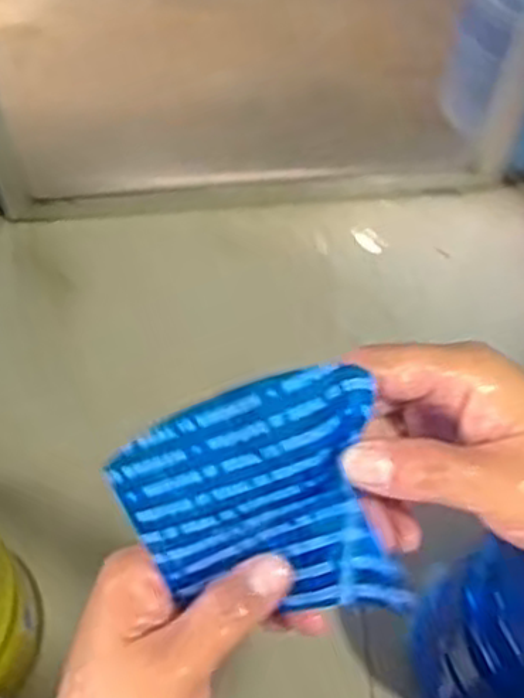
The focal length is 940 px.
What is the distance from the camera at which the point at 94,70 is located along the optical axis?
200.5 centimetres

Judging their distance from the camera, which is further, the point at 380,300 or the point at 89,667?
the point at 380,300

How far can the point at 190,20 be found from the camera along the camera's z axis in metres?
2.05

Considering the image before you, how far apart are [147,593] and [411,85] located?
1.81m

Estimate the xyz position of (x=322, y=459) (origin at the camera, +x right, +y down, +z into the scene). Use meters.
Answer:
(0.020, 0.037, 0.329)

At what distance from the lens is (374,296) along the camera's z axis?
1643 millimetres

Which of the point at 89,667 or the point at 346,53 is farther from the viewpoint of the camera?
the point at 346,53

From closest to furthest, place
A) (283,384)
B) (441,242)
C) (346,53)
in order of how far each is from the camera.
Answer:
(283,384) → (441,242) → (346,53)

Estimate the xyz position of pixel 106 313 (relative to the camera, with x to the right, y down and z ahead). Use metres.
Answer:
(-0.280, -0.064, 1.672)

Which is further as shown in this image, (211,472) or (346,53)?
(346,53)

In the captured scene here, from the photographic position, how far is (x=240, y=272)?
5.527ft

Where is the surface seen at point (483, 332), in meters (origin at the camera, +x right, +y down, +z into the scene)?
(0.361, -0.032, 1.594)

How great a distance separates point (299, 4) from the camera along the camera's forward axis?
2.04 m

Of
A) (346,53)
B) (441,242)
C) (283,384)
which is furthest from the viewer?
(346,53)

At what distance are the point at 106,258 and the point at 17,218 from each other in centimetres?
17.7

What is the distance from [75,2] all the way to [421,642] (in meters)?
1.48

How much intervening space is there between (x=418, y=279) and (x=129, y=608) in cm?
133.1

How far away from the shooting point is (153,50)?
204.4cm

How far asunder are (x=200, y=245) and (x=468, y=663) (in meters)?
0.86

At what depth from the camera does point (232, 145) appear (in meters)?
2.07

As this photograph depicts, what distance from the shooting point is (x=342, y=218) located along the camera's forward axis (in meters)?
1.66

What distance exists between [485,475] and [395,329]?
133.0 centimetres

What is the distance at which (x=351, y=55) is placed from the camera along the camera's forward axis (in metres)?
2.04
